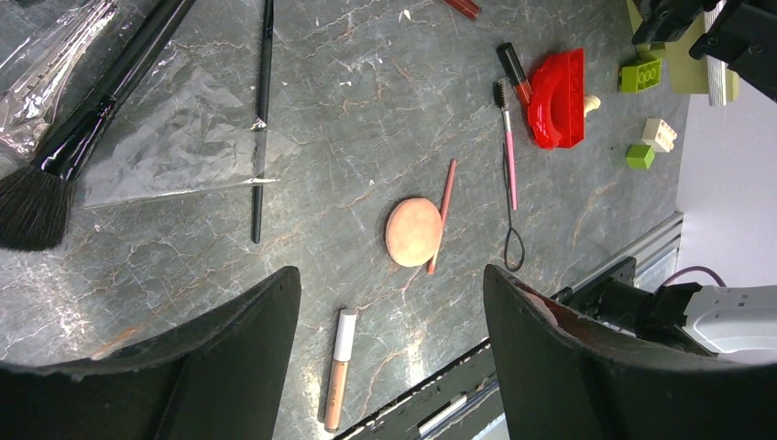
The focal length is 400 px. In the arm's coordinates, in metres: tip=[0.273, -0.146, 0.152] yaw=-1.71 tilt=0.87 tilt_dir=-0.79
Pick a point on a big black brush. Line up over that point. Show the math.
Big black brush: pixel (38, 188)
Going straight down, the gripper lands at: (265, 211)
Offset right in the image: about -0.110 m
Offset up in the image: about 0.027 m
Image right, in the arm's axes = (cos(yaw), sin(yaw)) = (cos(-1.71), sin(-1.71)) = (-0.139, -0.990)
Image up, in the arm's axes = (-sin(yaw), cos(yaw)) = (0.990, -0.139)
Move = offset right * image right + offset up * image up = -0.110 * (-0.139, -0.990) + 0.027 * (0.990, -0.139) = (0.042, 0.105) m
Target = tip + move = (0.273, -0.146) + (0.042, 0.105) = (0.315, -0.041) m
Length of the move = sqrt(0.042^2 + 0.105^2) = 0.113 m
Lined up to begin with (within 0.02 m)? 0.113 >= 0.02, so no
